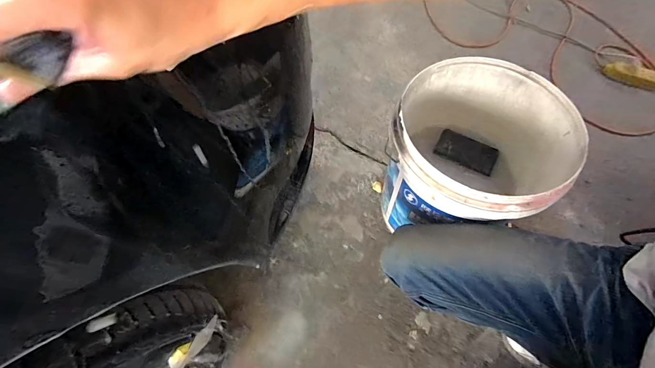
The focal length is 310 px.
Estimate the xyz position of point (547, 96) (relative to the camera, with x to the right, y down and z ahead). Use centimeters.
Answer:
(40.6, -16.2, 57.5)

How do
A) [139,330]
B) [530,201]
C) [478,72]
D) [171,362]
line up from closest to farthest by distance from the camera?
[139,330] → [171,362] → [530,201] → [478,72]

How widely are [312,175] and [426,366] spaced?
55.7 centimetres

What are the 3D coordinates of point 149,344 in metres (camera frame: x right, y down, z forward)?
(-0.195, 0.177, 0.342)

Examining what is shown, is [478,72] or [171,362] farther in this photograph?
[478,72]

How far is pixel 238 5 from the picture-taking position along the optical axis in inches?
6.87

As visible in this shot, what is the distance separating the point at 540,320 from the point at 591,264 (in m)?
0.111

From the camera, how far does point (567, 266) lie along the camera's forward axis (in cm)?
45.7

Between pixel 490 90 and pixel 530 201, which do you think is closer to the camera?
pixel 530 201

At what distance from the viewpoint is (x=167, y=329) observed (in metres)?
0.369

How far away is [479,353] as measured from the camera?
684mm

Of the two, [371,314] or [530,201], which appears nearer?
[530,201]

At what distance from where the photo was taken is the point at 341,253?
2.665ft

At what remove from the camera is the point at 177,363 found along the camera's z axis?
38.6 centimetres

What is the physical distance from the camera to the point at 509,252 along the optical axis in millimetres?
486

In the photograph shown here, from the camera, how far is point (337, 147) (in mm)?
956

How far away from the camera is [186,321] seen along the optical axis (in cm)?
40.1

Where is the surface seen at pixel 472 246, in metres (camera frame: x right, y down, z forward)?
(0.239, 0.102, 0.512)

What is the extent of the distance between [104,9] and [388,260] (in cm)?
52.1

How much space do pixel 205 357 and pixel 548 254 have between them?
1.817 feet

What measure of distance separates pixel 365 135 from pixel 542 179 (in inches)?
19.26

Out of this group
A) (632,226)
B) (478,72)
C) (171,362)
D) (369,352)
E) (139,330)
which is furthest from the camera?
(632,226)

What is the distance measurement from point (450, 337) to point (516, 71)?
1.898 ft
